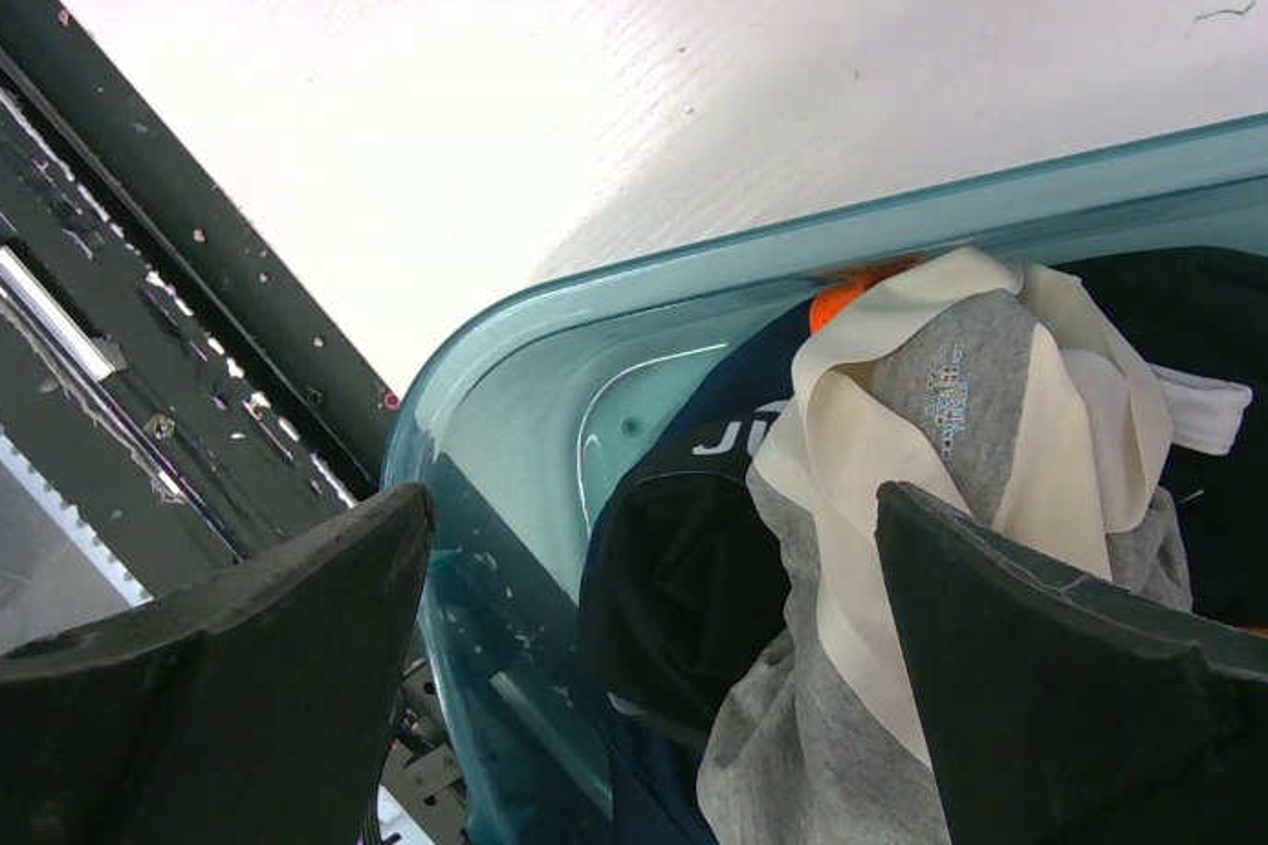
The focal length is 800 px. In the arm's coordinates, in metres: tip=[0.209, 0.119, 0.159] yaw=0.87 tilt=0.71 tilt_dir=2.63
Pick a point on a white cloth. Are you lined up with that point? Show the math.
White cloth: pixel (841, 446)
Where the gripper would land if lowered vertically: (709, 389)
Gap right in the picture ≈ 0.038 m
Gap up in the picture ≈ 0.000 m
Picture right, in the arm's axes = (cos(yaw), sin(yaw)) = (cos(0.87), sin(0.87)) = (0.645, 0.764)
Picture up, in the arm's axes = (-sin(yaw), cos(yaw)) = (-0.764, 0.645)
Move = gap right × picture right + gap up × picture up = 0.038 × (0.645, 0.764) + 0.000 × (-0.764, 0.645) = (0.025, 0.029) m
Goal = tip + move = (0.209, 0.119) + (0.025, 0.029) = (0.234, 0.148) m
Length of the move = √(0.025² + 0.029²) = 0.038 m
Lined up (within 0.02 m)? 0.038 ≥ 0.02, so no
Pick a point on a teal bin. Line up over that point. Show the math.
Teal bin: pixel (545, 396)
Where the gripper would land if lowered vertically: (709, 389)
Gap right in the picture ≈ -0.068 m
Gap up in the picture ≈ -0.011 m
Picture right, in the arm's axes = (cos(yaw), sin(yaw)) = (cos(0.87), sin(0.87)) = (0.645, 0.764)
Picture up, in the arm's axes = (-sin(yaw), cos(yaw)) = (-0.764, 0.645)
Move = gap right × picture right + gap up × picture up = -0.068 × (0.645, 0.764) + (-0.011) × (-0.764, 0.645) = (-0.035, -0.059) m
Goal = tip + move = (0.209, 0.119) + (-0.035, -0.059) = (0.174, 0.060) m
Length of the move = √((-0.035)² + (-0.059)²) = 0.069 m
Lined up before moving (within 0.02 m)? 0.069 ≥ 0.02, so no
